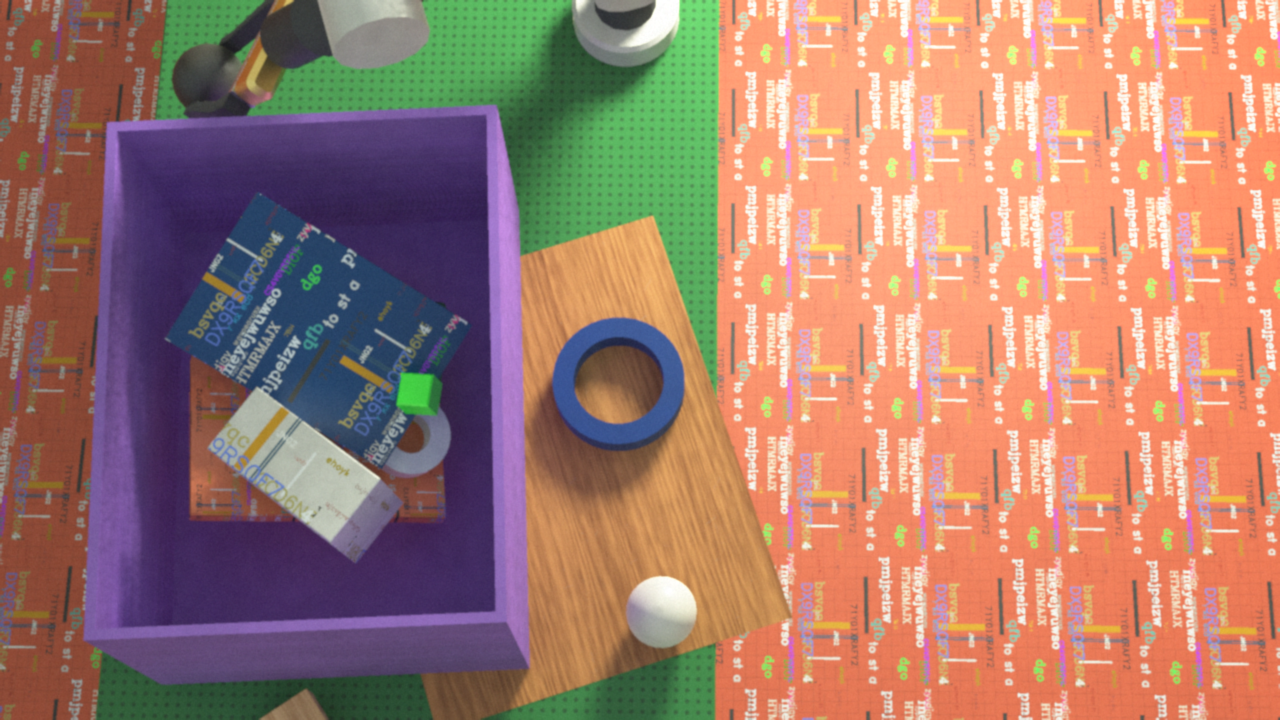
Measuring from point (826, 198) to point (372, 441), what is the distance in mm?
1054

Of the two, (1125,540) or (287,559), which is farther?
(1125,540)

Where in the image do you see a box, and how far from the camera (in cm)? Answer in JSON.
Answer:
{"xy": [306, 474], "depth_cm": 144.6}

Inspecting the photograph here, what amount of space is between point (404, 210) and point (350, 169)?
9.8 cm

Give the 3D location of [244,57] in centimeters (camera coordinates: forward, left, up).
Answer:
(176.9, 35.6, 27.2)

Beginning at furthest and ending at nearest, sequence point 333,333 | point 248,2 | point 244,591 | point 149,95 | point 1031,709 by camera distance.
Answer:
point 149,95 > point 1031,709 > point 248,2 > point 244,591 > point 333,333

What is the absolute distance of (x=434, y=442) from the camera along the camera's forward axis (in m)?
1.56

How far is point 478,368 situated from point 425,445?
12.5 cm

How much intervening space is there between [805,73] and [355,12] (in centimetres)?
118.7

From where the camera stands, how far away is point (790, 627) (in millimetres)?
2290

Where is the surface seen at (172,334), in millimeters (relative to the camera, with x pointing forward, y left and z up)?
(1502, 357, 20)

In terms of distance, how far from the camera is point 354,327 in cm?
152.0

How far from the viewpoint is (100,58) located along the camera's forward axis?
2.53 metres

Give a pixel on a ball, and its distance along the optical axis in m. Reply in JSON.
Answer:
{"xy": [204, 73], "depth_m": 1.623}

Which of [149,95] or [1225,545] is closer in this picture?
[1225,545]

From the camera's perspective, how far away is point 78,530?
2.34 m

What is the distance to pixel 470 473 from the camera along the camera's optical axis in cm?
164.5

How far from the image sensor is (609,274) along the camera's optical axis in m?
1.70

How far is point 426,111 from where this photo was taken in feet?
4.95
